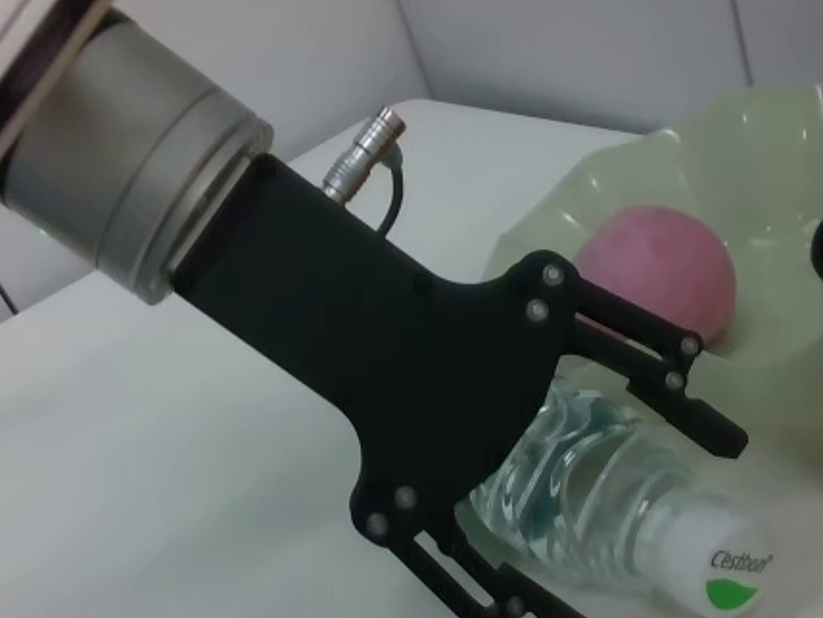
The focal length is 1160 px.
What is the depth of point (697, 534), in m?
0.328
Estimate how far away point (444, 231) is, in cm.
68.0
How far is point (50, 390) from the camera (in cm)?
68.8
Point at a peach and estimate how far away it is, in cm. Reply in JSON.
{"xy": [658, 281], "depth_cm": 42.5}
